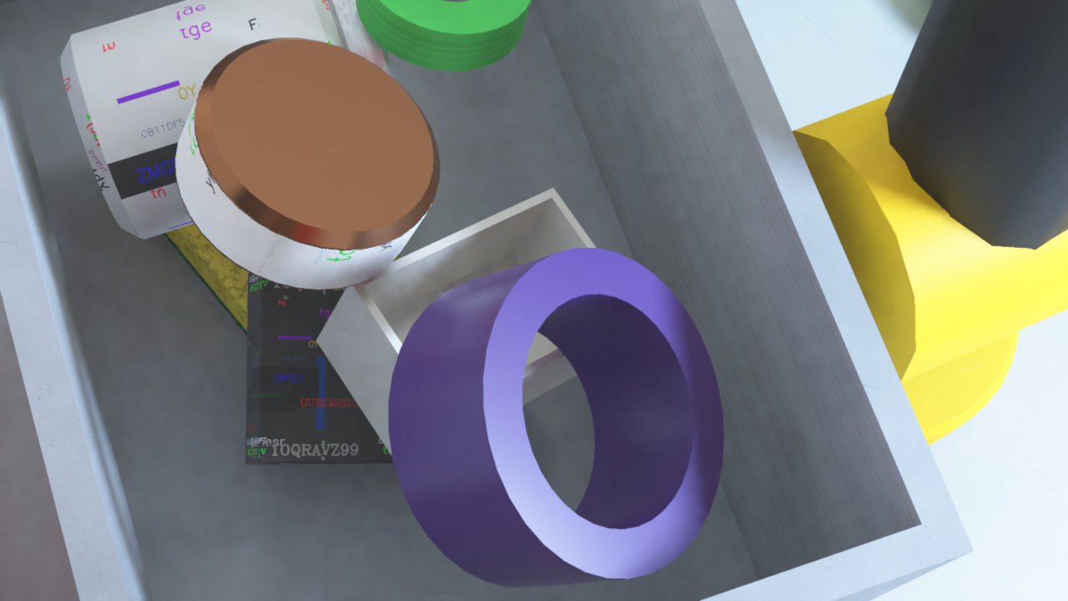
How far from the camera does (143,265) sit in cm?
64.9

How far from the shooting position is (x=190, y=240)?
619 millimetres

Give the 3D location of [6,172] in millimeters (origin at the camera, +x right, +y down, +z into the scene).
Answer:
(-163, -40, 478)

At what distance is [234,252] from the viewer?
50.4cm

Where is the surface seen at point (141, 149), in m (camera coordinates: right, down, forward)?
(-0.140, -0.054, 0.551)

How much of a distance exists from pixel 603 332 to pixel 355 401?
0.371 feet

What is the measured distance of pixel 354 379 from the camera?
56.2 centimetres

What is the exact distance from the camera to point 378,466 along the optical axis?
0.63 meters

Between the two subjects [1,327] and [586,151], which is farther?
[586,151]

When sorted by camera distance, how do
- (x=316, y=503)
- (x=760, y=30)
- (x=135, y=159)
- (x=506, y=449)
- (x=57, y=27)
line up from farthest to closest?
1. (x=760, y=30)
2. (x=57, y=27)
3. (x=316, y=503)
4. (x=135, y=159)
5. (x=506, y=449)

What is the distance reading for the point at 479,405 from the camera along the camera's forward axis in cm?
46.1

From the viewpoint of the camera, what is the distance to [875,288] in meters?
0.54

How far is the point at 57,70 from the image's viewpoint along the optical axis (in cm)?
67.4

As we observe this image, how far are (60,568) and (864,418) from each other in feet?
1.04

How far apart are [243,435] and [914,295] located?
276 mm

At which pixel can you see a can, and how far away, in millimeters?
[306,164], 501 millimeters

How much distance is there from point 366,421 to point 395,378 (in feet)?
0.32

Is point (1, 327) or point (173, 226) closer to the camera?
point (173, 226)
